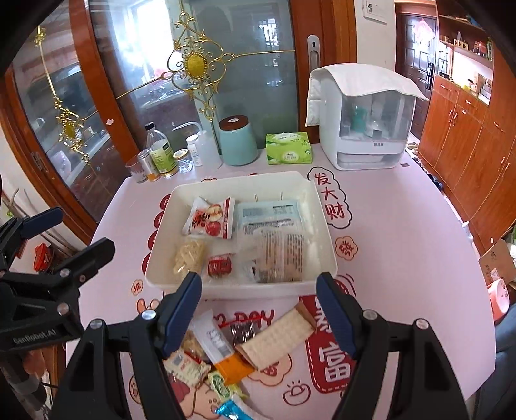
If you measured from the camera, would the white covered appliance near (365, 119) or the teal canister near (238, 141) be closer?
the white covered appliance
Tell me if the teal canister near (238, 141) is wider than 240 millimetres. Write 1 for yes and 0 for no.
0
Would you mind estimating how wide the green tissue pack near (288, 151) is?
128 millimetres
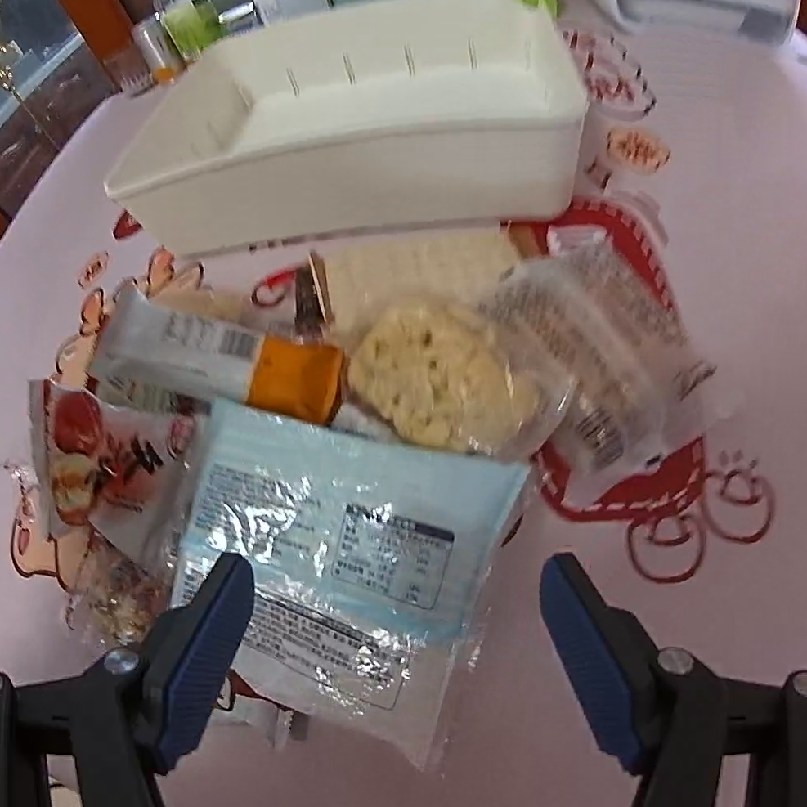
If you measured from the camera, would the empty white plastic tray near (363, 168) or the pale blue foil packet near (347, 553) be closer?
the pale blue foil packet
Tell me if the orange-ended wrapped bar near (224, 365) is wider than 10 millimetres. Write 1 for yes and 0 for no.
1
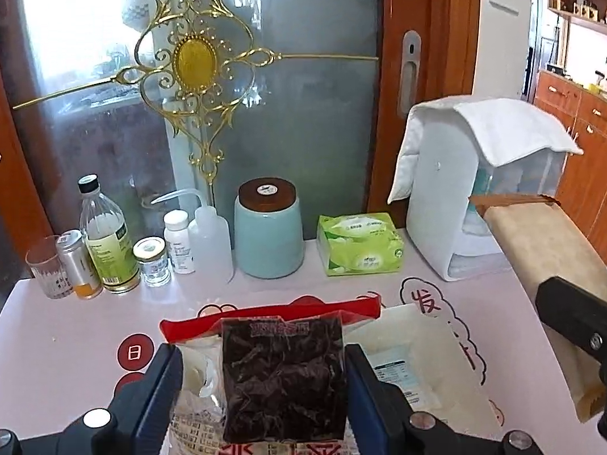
If you measured from the camera, would the teal canister near (269, 232) or the white snack tray near (461, 379) be closer?
the white snack tray
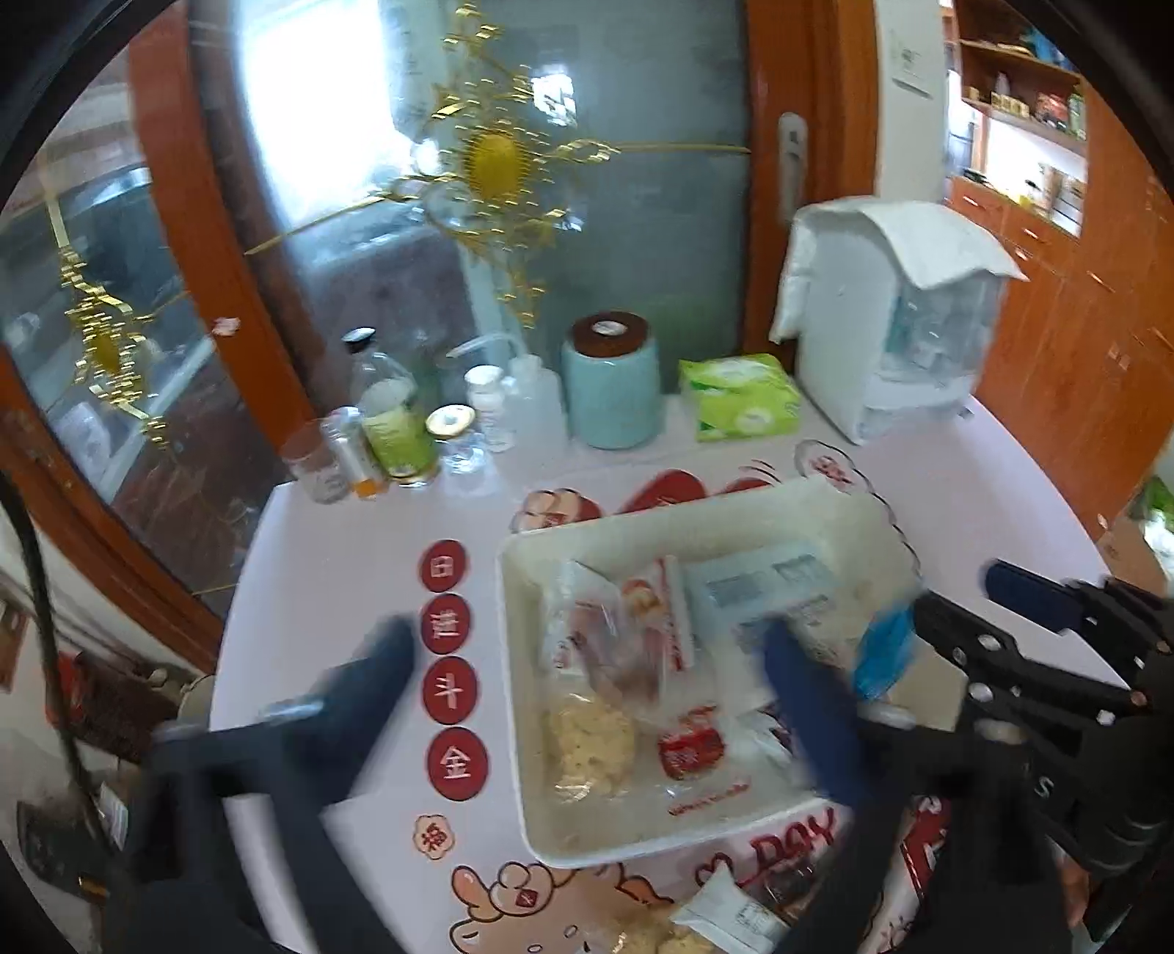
If you measured from the camera, would the green tissue box near (737, 396) or the white tray near (516, 704) be closer?
the white tray
